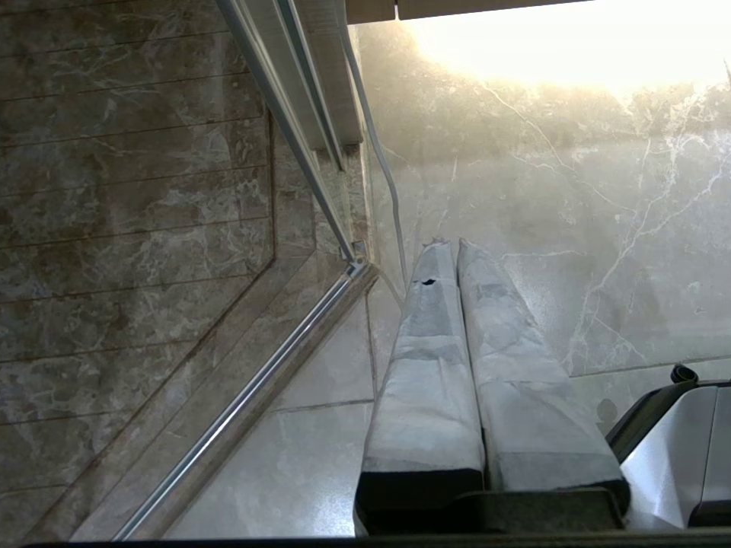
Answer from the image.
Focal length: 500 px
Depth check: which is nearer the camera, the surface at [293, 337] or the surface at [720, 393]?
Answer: surface at [720, 393]
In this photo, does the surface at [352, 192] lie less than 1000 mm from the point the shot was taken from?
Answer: yes
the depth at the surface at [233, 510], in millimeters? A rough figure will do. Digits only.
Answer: 614
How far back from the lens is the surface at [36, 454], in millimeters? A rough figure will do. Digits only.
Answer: 644
